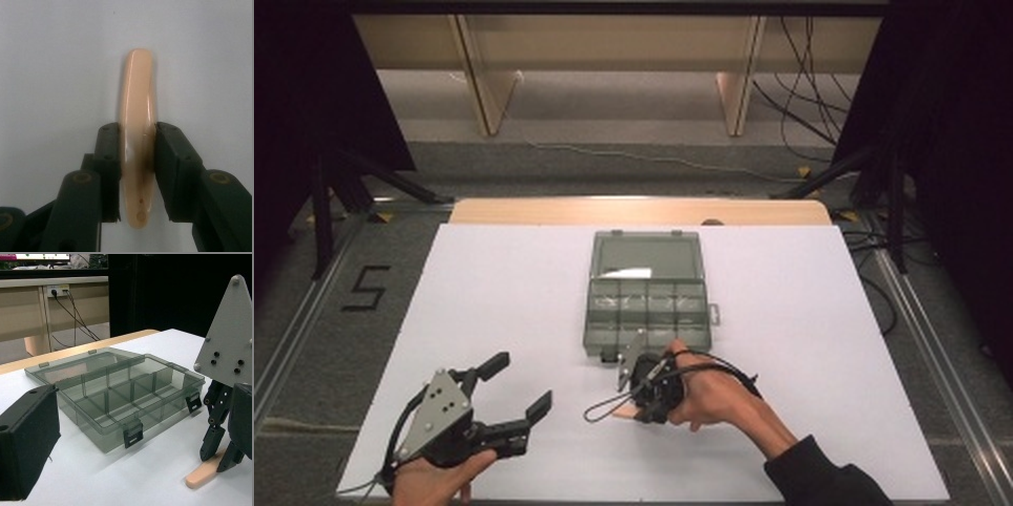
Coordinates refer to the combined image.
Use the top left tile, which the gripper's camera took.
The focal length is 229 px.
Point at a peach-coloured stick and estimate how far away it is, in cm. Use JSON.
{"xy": [136, 121], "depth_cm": 9.1}
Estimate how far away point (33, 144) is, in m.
0.111
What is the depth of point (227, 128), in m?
0.108
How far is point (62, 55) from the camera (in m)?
0.112
